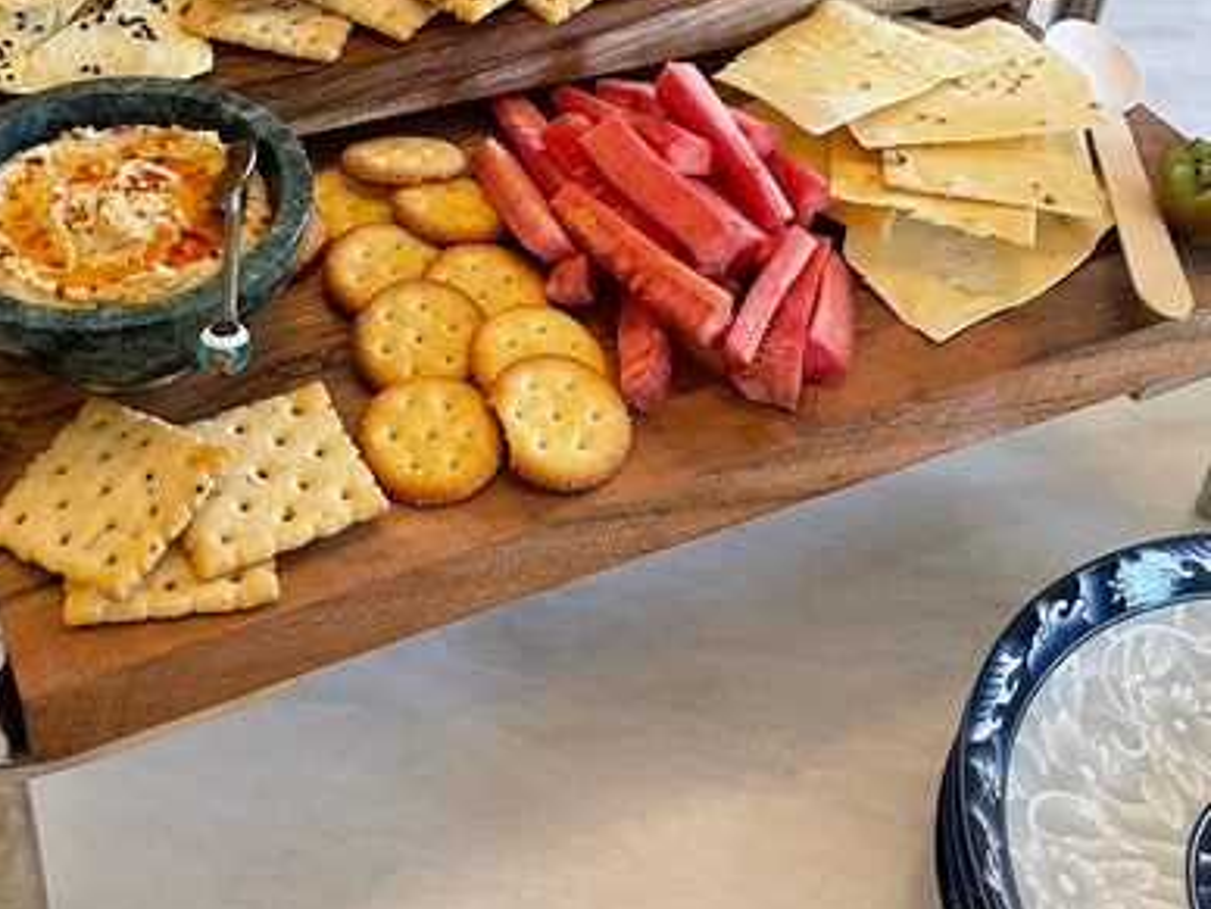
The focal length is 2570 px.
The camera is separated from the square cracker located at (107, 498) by 29.3 in.
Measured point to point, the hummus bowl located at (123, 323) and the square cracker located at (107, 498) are 2.1 in apart.
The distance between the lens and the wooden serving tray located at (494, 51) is 34.6 in.
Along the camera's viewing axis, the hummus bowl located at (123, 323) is 28.9 in out.
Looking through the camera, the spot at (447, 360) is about 31.3 in away.
